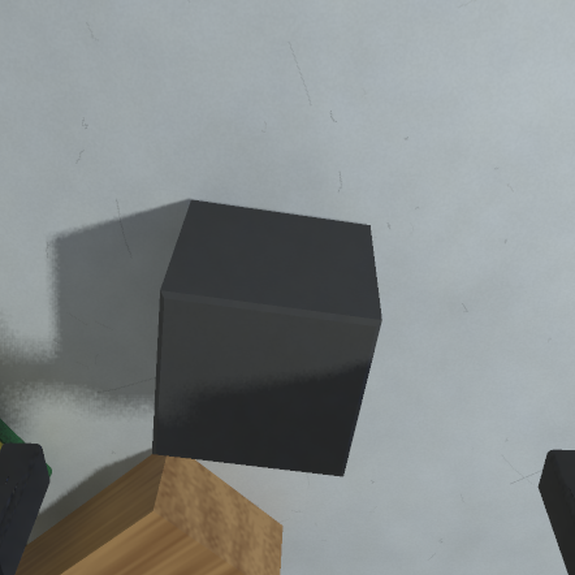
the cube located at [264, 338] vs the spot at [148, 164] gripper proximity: cube located at [264, 338]
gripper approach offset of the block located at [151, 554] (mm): 57
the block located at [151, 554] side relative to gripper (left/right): left
